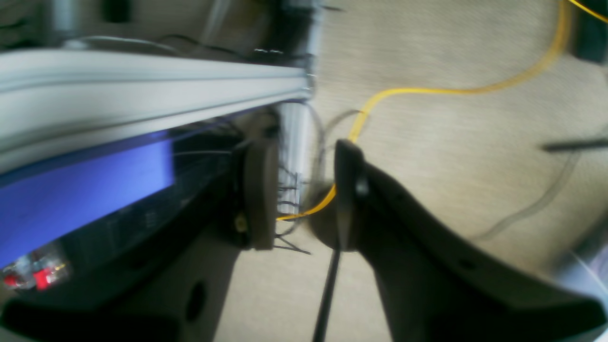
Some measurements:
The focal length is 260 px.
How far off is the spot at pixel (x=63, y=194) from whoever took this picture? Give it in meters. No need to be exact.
about 0.14 meters
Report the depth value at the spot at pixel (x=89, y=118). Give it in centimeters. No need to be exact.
about 14 centimeters
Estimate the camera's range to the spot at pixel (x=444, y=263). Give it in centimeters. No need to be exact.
about 5 centimeters
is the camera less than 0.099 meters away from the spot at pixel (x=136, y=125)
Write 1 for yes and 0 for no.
0
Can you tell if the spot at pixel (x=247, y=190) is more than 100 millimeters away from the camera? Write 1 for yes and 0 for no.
0
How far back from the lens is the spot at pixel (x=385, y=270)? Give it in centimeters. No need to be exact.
about 8 centimeters
